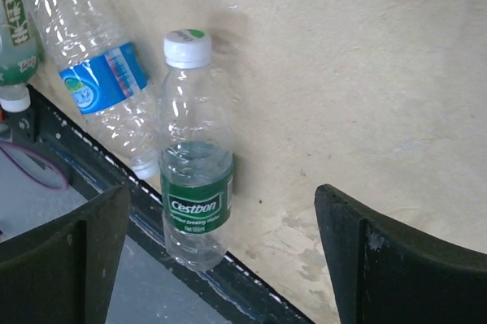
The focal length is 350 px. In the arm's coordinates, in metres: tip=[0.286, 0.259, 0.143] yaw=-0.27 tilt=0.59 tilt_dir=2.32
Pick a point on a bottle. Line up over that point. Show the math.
Bottle: at (196, 136)
Going straight down, the gripper lands at: (317, 83)
Offset right in the picture ≈ -0.072 m
Offset up in the picture ≈ -0.040 m
Picture right, in the arm's axes = (cos(yaw), sin(yaw)) = (cos(-0.27), sin(-0.27)) = (0.964, -0.267)
Picture up, in the arm's axes = (-sin(yaw), cos(yaw)) = (0.267, 0.964)
Move = offset right × picture right + offset up × picture up = -0.072 × (0.964, -0.267) + (-0.040) × (0.267, 0.964) = (-0.080, -0.019) m
Target = tip + move = (0.286, 0.259) + (-0.080, -0.019) = (0.206, 0.240) m
Length of the move = √((-0.080)² + (-0.019)²) = 0.082 m
Lined up before moving (within 0.02 m)? 0.082 ≥ 0.02, so no
